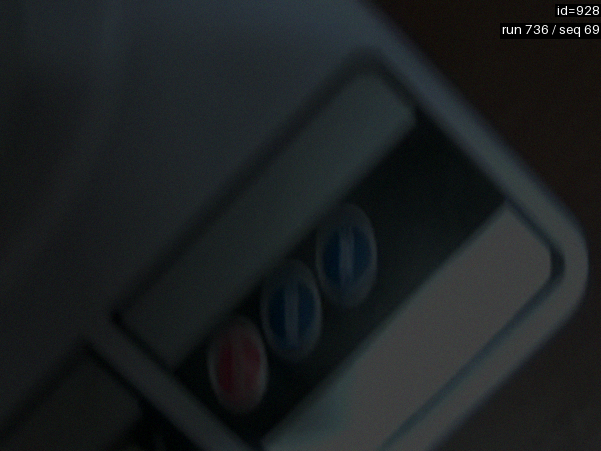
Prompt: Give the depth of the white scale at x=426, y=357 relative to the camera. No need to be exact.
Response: About 155 millimeters.

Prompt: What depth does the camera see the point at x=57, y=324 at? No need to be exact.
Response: Roughly 150 millimeters.

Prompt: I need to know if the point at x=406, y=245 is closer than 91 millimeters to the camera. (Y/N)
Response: N.

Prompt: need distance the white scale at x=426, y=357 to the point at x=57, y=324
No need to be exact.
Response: That's roughly 69 millimeters.

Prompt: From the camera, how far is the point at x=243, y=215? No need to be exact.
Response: 151 millimeters.

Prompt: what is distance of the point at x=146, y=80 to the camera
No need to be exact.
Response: Around 150 millimeters.

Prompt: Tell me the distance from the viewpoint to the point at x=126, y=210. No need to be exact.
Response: Somewhere near 150 millimeters.

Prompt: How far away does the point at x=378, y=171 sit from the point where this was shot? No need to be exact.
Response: About 153 millimeters.

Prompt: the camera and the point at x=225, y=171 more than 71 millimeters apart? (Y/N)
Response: Y.

